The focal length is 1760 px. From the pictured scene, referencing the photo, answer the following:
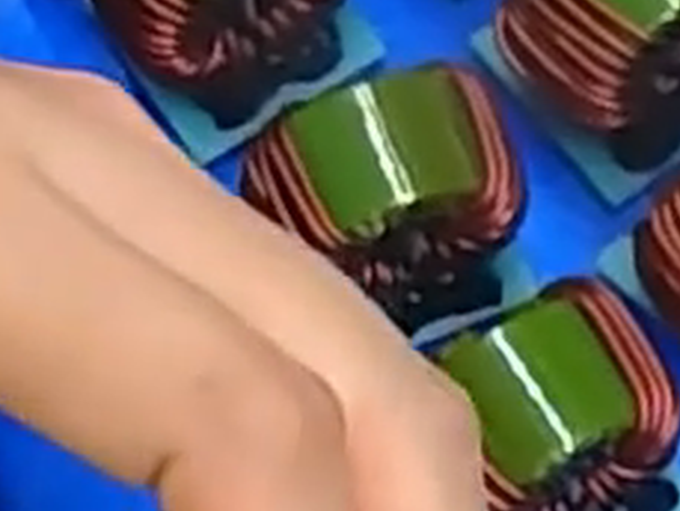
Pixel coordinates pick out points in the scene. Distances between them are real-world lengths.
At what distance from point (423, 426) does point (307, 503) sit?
0.062 ft

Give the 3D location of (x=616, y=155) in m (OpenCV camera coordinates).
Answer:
(0.055, -0.020, 0.347)

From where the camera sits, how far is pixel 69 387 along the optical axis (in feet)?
0.494

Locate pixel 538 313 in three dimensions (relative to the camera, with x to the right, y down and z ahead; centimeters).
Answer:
(3.3, 1.0, 29.5)

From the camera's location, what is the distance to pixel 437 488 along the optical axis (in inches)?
6.30

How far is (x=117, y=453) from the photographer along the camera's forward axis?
0.151 metres

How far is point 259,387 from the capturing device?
0.478ft

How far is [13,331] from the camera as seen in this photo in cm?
15.3

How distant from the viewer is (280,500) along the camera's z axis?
5.71 inches

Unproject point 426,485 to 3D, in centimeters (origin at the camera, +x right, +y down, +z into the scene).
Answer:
(0.8, 2.1, 16.0)

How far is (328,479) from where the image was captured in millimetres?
147

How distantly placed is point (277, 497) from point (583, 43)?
0.630 ft

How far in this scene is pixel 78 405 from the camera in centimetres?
15.0

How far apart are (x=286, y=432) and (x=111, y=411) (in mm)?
15

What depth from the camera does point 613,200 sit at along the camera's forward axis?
348 millimetres

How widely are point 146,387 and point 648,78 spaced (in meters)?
0.212
